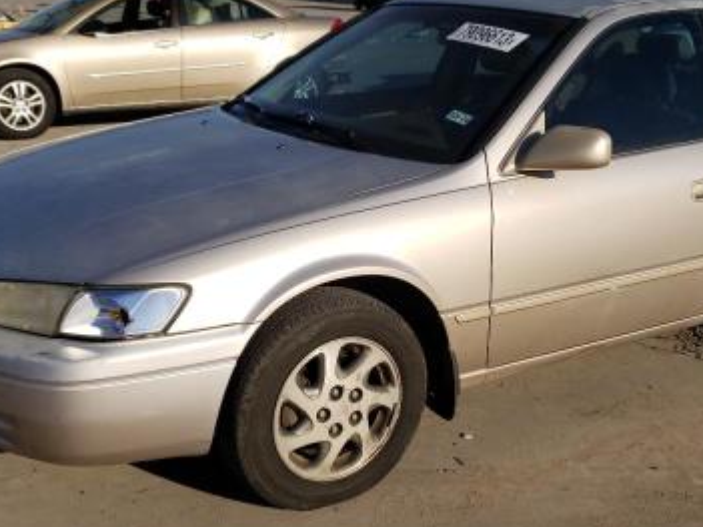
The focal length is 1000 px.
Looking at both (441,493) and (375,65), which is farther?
(375,65)

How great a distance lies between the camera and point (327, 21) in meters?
10.8

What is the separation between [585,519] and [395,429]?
673 mm

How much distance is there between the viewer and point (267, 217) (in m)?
3.06

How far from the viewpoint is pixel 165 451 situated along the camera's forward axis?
2970mm

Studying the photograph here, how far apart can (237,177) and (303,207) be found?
1.22 ft

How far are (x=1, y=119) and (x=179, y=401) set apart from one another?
6960 millimetres

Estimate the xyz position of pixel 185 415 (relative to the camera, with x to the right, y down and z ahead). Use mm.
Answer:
(-478, 439, 2900)

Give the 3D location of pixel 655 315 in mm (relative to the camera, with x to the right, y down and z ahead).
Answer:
(1176, 201, 3850)

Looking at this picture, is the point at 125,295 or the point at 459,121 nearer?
the point at 125,295

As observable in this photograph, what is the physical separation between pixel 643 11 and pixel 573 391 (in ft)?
5.07

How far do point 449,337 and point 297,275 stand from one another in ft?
2.11

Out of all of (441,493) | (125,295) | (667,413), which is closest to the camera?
(125,295)

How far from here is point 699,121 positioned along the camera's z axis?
386cm

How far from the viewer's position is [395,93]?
12.8 ft

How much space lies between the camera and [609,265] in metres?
3.61

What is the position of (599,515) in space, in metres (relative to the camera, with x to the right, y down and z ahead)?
(0.80, 0.82, 3.22)

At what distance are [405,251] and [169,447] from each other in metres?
0.93

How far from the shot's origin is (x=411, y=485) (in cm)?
339

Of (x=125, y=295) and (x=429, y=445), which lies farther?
(x=429, y=445)

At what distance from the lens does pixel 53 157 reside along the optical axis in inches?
153

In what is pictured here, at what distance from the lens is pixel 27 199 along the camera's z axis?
11.1 feet

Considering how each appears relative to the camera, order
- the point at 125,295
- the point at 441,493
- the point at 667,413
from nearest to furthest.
the point at 125,295 < the point at 441,493 < the point at 667,413
